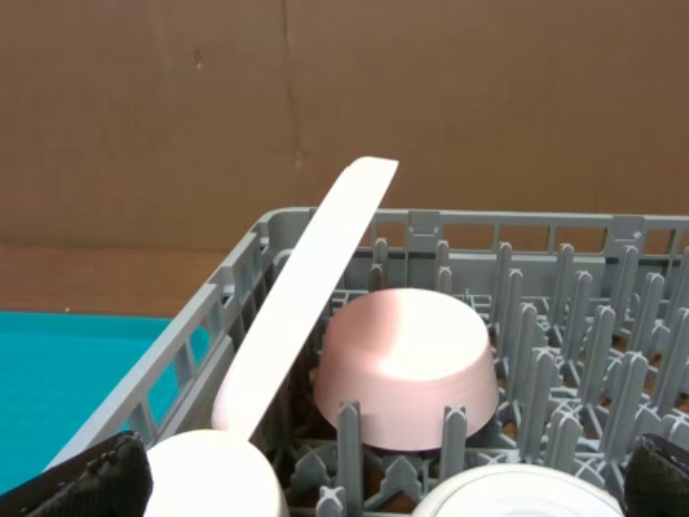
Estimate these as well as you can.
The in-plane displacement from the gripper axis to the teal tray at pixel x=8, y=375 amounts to 31.2 centimeters left and 17.3 centimeters down.
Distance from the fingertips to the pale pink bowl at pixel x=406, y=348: 18.3 centimeters.
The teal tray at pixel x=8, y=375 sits 44.2 centimeters from the gripper's fingertips.
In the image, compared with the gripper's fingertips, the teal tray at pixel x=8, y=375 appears higher.
